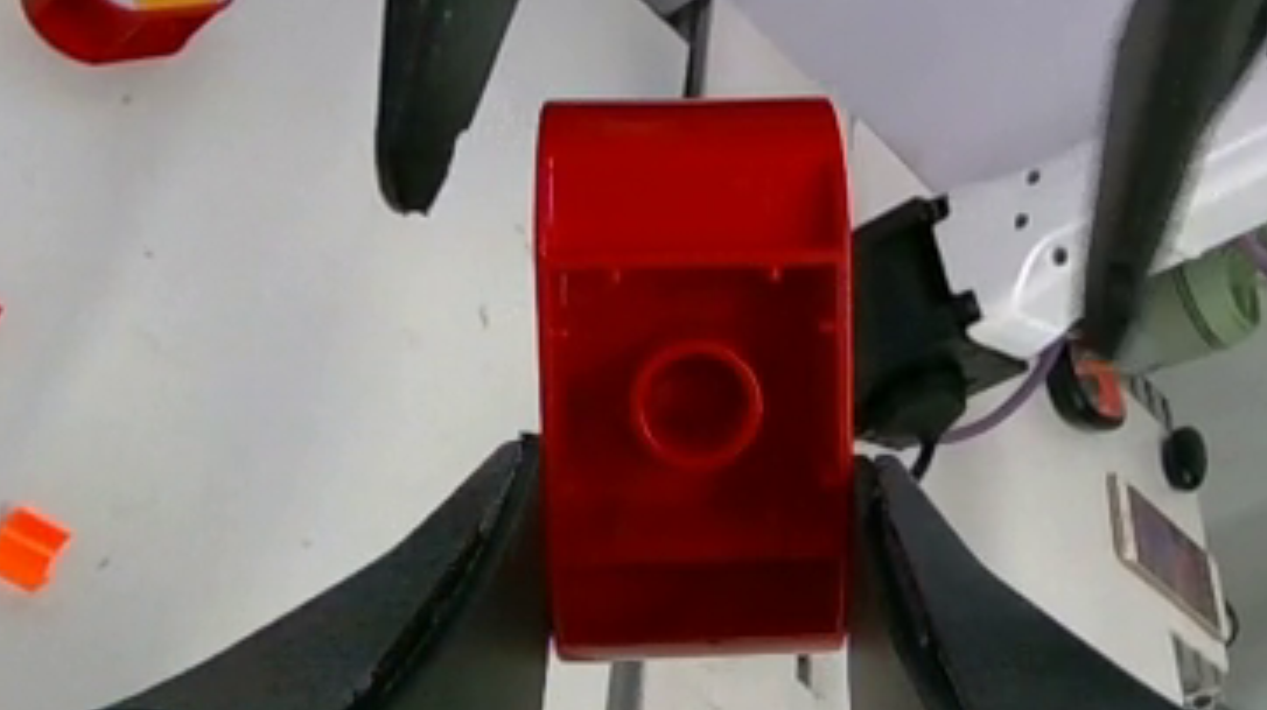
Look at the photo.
the red square plastic block @ 698,215 end-to-end length: 57 mm.
estimated width of the red square plastic block @ 698,215: 30 mm.
the red square plastic block @ 698,215 z-depth: 138 mm.
